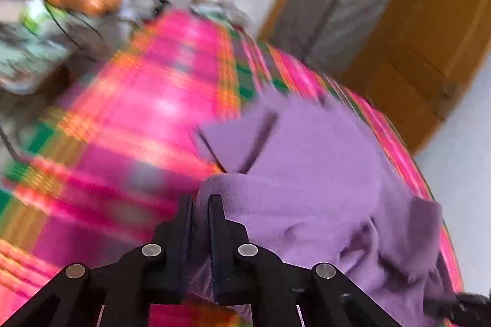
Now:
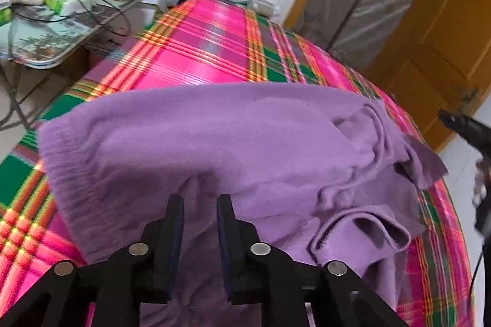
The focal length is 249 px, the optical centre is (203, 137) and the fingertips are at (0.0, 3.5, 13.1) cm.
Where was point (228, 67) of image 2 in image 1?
[200, 88]
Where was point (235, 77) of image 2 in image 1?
[208, 97]
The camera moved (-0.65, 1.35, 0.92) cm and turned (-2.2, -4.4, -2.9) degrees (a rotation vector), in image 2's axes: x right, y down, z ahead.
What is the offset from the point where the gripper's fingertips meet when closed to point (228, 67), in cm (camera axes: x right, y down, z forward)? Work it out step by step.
Match in image 1: (200, 88)
Lens distortion: too large to triangulate
Depth by eye ≈ 31.5 cm
Right of the camera ≈ 3.3 cm
Down from the camera ≈ -9.1 cm
Offset = (right, down, depth) − fingertips = (3.3, -9.1, 31.5) − (0.0, 3.5, 13.1) = (3.3, -12.6, 18.4) cm
Between the fingers? no
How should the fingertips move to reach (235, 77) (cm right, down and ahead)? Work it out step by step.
Match in image 1: (208, 97)
Lens distortion: too large to triangulate
Depth by eye ≈ 30.5 cm
Right of the camera ≈ 4.0 cm
Down from the camera ≈ -7.6 cm
Offset = (right, down, depth) − fingertips = (4.0, -7.6, 30.5) − (0.0, 3.5, 13.1) = (4.0, -11.1, 17.4) cm
Between the fingers? no
